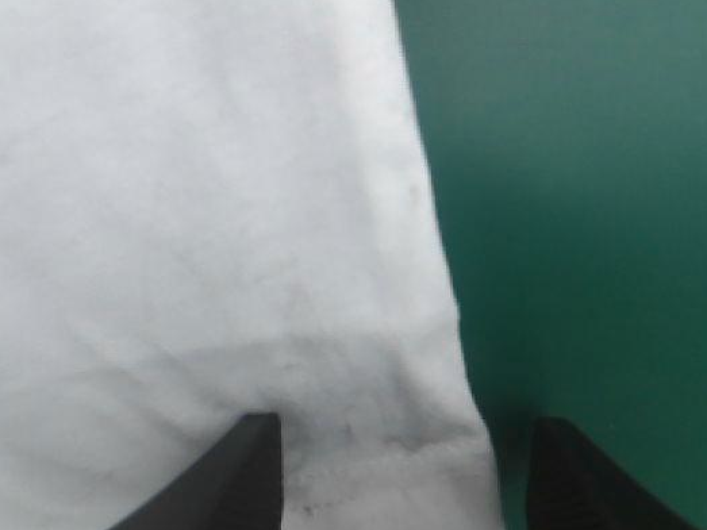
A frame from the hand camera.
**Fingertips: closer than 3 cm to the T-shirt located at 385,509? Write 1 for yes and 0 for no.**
1

